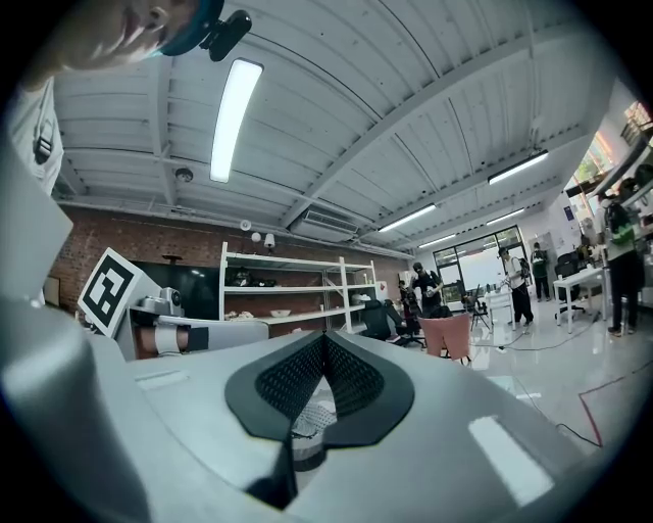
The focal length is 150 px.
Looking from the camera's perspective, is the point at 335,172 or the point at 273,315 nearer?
the point at 335,172

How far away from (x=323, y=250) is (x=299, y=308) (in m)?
1.450

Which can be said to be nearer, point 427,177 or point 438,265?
point 427,177

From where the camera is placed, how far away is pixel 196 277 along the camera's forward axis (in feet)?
5.675

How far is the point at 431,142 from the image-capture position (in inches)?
57.15

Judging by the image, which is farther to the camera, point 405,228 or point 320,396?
point 405,228

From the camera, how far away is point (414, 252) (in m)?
5.798

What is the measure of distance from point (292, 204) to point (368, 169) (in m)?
1.417

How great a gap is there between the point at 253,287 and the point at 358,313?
259.4 centimetres

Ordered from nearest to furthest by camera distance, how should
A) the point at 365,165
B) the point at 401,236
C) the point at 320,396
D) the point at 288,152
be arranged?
the point at 320,396
the point at 288,152
the point at 365,165
the point at 401,236

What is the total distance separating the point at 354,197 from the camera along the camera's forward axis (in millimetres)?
2589

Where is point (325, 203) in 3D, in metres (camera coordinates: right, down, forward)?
(-0.008, -0.888, 2.390)

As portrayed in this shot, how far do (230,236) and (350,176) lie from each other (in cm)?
218.0

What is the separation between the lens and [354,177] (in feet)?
6.897

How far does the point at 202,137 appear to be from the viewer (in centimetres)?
113.2

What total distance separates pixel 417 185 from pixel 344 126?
1698mm

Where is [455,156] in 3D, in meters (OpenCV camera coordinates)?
(1.879, -1.491, 1.604)

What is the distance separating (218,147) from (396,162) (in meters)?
2.106

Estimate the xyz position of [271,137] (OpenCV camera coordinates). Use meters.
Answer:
(-0.589, -1.315, 1.361)

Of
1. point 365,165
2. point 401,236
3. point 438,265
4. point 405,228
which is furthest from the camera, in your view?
point 438,265

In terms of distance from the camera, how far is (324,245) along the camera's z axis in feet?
11.907

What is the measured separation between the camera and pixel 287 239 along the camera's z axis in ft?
10.075

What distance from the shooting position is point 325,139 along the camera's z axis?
1.469 metres
